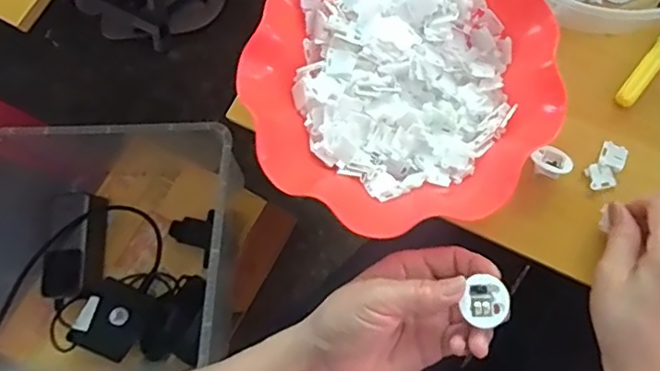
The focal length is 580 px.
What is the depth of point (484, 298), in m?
0.374
